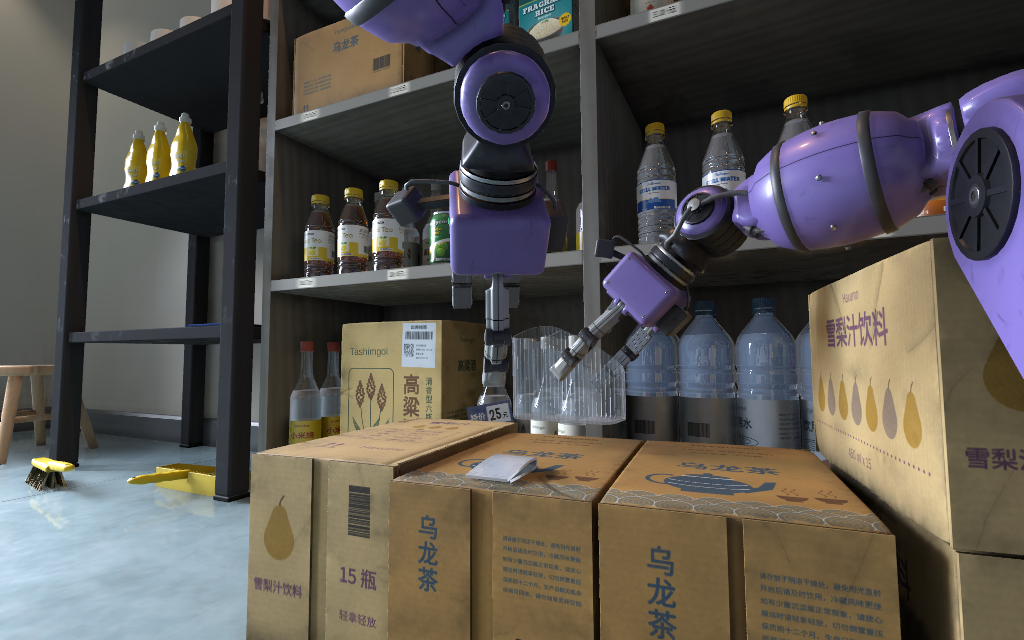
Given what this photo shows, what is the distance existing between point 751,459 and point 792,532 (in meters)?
0.229

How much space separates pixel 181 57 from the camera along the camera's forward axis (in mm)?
1406

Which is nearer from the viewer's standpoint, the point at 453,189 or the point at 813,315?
the point at 453,189

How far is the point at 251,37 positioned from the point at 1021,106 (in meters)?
1.429

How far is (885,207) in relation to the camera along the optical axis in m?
0.446

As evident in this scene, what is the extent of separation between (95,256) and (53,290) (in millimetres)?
318

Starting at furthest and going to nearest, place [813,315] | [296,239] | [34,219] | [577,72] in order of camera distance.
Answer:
1. [34,219]
2. [296,239]
3. [577,72]
4. [813,315]

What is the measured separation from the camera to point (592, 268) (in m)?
0.815

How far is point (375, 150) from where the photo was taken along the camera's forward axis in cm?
128.5

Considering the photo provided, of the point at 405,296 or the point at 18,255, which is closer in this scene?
the point at 405,296

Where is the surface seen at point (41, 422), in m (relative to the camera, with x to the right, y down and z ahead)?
(-1.723, 0.375, 1.821)

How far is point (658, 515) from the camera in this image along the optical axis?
1.296 feet

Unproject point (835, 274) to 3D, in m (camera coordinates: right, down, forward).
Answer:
(0.613, -0.086, 0.942)

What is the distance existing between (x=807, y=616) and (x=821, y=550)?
1.90 inches

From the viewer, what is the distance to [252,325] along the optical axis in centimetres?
117.9

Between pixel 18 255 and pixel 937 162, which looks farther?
pixel 18 255

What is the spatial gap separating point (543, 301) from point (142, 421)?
1776 millimetres

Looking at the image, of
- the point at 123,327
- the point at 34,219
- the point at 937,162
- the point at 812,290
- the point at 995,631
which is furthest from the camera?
the point at 34,219

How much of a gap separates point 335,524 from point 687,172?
101.3cm

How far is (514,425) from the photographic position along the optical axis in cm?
81.1

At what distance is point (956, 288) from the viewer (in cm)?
32.7

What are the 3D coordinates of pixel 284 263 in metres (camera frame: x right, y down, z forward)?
(-0.540, -0.134, 1.180)

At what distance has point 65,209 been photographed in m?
1.502
